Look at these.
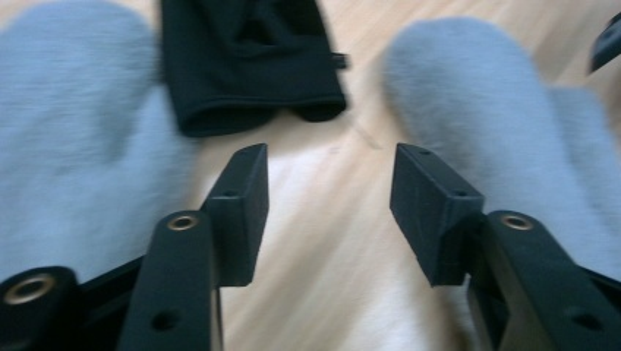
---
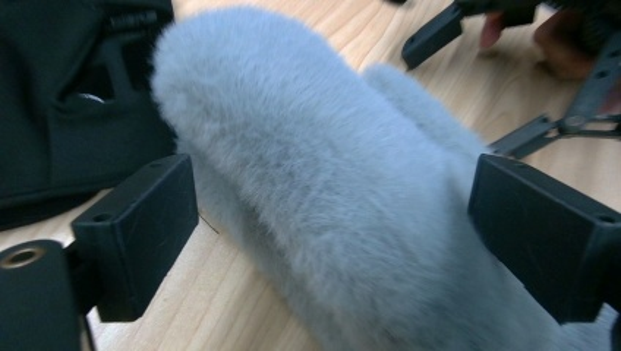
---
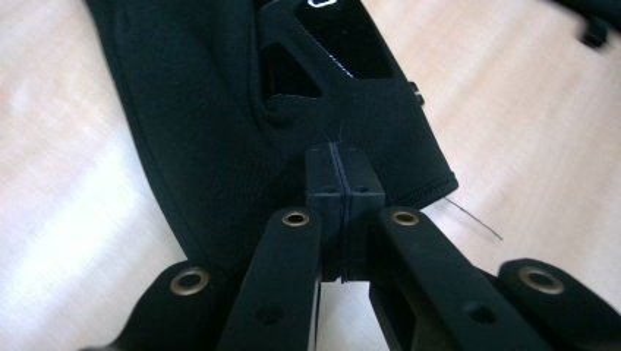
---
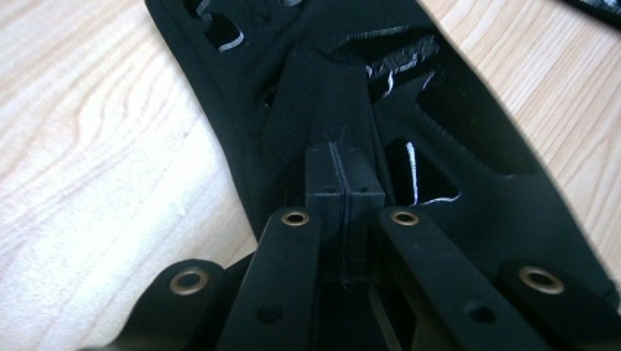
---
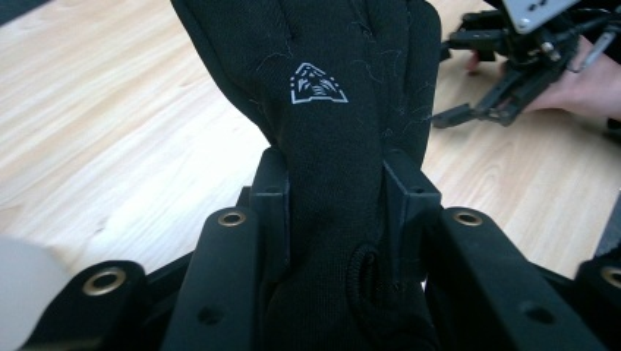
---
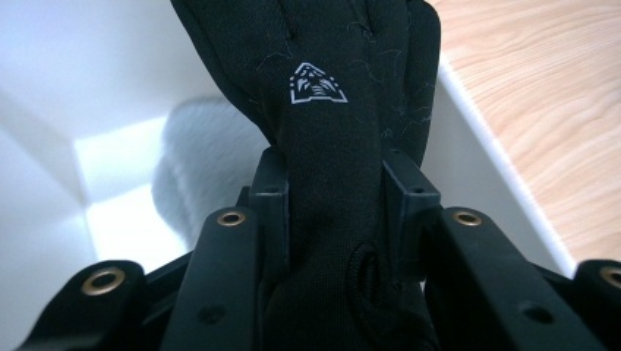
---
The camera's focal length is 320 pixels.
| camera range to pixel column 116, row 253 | 0.231m |
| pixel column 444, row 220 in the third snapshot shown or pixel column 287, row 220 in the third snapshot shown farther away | Pixel column 444, row 220 in the third snapshot shown |
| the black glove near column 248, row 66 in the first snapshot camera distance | 0.170m |
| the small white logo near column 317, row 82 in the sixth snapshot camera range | 0.097m |
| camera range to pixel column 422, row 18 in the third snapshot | 0.149m |
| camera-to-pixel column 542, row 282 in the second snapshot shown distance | 0.070m |
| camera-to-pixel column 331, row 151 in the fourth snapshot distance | 0.104m |
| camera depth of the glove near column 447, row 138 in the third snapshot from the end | 0.119m |
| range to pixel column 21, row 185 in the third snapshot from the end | 0.103m |
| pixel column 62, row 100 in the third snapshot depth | 0.110m |
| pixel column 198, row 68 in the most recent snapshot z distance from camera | 0.244m |
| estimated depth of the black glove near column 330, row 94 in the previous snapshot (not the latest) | 0.094m |
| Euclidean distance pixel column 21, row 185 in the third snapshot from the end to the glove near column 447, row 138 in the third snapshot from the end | 0.148m |
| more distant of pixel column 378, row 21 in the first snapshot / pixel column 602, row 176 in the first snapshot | Pixel column 378, row 21 in the first snapshot |
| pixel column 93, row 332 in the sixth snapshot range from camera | 0.048m |
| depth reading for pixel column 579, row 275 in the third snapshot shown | 0.122m |
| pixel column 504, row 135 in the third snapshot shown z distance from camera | 0.136m |
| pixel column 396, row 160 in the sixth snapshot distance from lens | 0.100m |
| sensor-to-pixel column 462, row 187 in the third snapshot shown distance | 0.125m |
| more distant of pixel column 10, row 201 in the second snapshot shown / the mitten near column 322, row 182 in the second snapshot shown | Pixel column 10, row 201 in the second snapshot shown |
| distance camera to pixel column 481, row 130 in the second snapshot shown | 0.203m |
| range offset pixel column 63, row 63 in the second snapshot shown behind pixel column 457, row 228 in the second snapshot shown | 0.058m |
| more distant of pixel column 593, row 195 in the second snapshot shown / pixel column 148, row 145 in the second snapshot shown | Pixel column 593, row 195 in the second snapshot shown |
